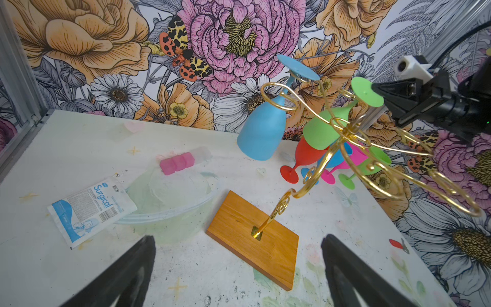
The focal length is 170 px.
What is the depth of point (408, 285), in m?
0.500
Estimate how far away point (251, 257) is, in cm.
37.4
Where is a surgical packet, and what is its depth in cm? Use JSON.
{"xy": [91, 209], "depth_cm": 33.8}
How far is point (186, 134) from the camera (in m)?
0.582
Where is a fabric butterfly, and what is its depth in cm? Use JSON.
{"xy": [195, 68], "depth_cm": 50.5}
